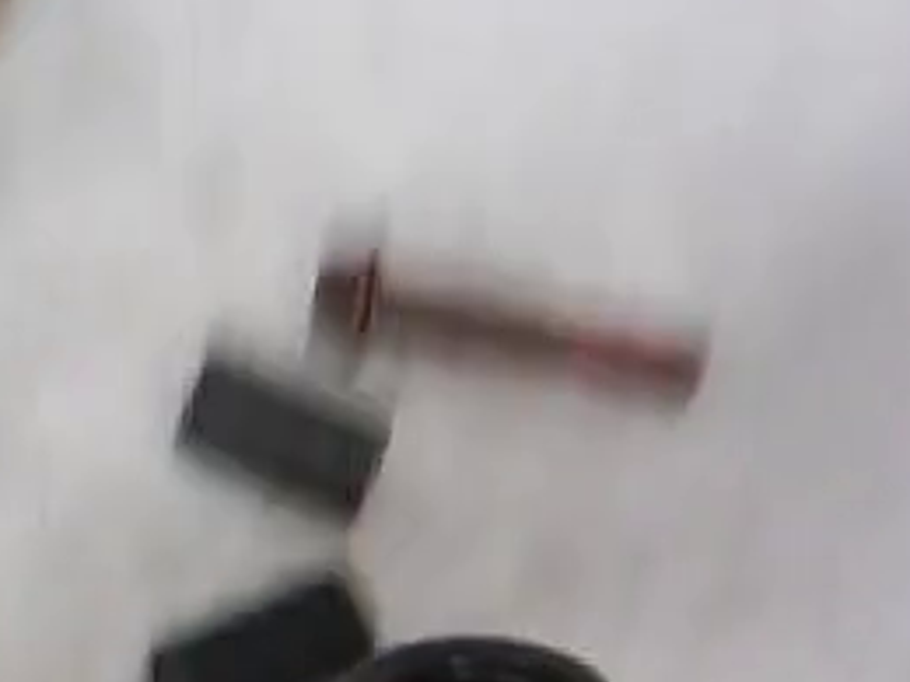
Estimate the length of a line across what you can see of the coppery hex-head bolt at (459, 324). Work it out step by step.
Actual size: about 6.9 cm
Edges: (315, 285), (693, 389)
Size in pixels = sqrt((693 - 315)^2 + (389 - 285)^2) = 392 px
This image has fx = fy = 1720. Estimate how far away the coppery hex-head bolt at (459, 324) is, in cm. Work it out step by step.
Distance from the camera = focal length * actual size / size in pixels = 1720 * 6.9 / 392 = 30.3 cm
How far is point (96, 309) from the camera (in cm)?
28.2
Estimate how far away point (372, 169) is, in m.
0.302
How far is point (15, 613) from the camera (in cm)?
26.2
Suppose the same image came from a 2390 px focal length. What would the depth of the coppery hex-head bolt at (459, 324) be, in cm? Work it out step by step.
Distance from the camera = focal length * actual size / size in pixels = 2390 * 6.9 / 392 = 42.1 cm
